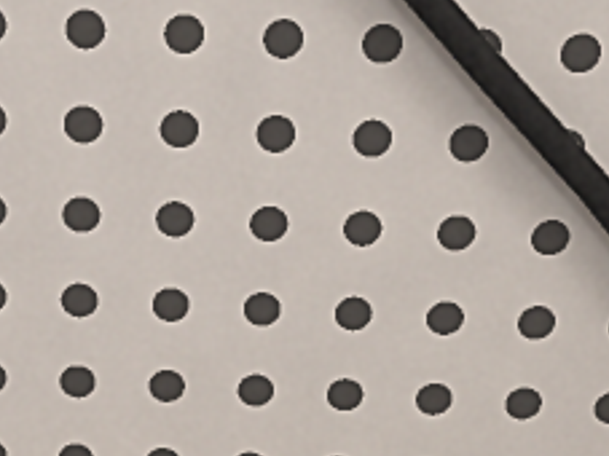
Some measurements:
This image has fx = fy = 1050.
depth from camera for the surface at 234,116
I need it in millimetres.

It's 91 mm away.

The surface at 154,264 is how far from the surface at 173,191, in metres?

0.007 m or so.

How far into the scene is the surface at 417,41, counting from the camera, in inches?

3.6 in or so.

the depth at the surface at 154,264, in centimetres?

Roughly 9.5 cm from the viewpoint.

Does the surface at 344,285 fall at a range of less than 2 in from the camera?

no

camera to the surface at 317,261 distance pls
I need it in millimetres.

97 mm from the camera.

